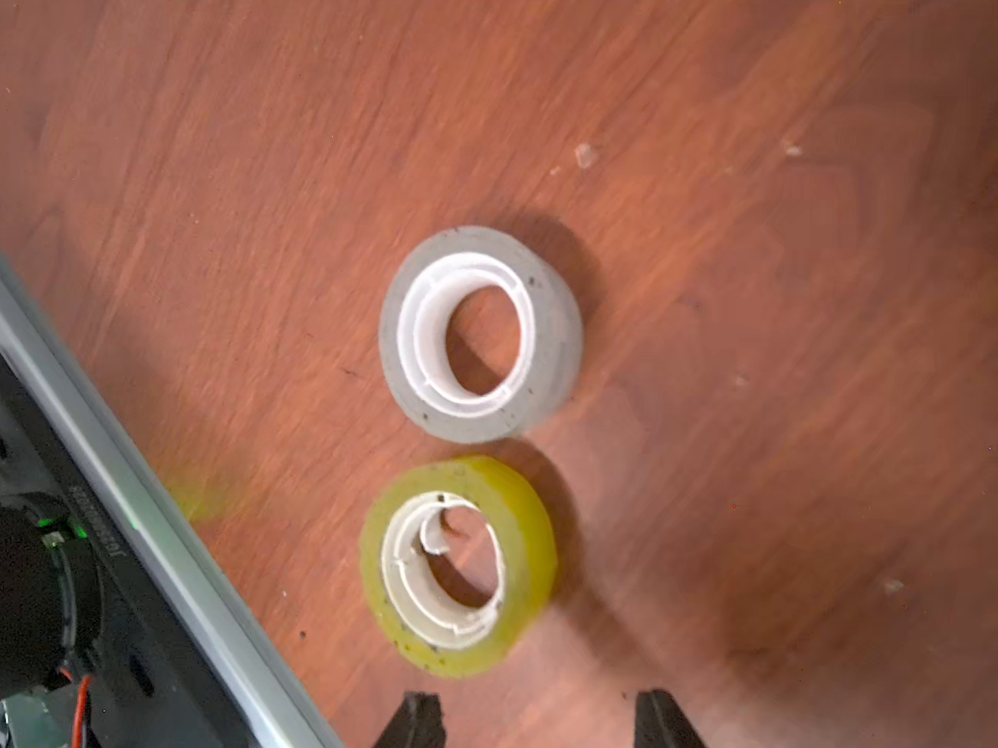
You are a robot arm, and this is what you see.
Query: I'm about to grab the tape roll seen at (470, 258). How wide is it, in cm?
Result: 4.8
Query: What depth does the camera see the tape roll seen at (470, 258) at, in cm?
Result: 11.8
